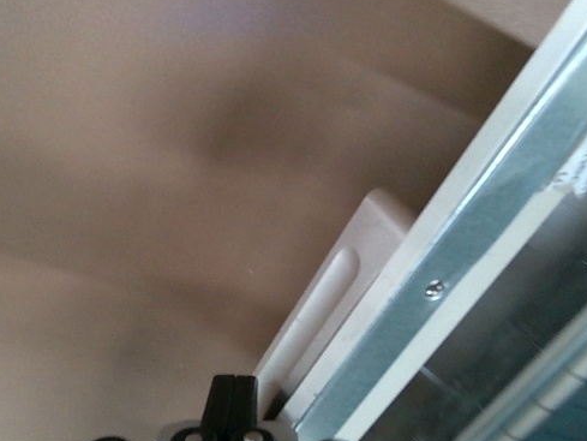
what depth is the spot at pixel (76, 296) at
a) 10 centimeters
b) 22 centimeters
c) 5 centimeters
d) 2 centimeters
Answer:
b)
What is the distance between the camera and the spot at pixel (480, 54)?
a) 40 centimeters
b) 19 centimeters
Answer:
b)
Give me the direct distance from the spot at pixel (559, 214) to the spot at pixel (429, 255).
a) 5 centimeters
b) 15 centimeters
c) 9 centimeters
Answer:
b)
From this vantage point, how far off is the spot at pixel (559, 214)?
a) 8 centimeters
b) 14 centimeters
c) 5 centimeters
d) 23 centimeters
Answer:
d)
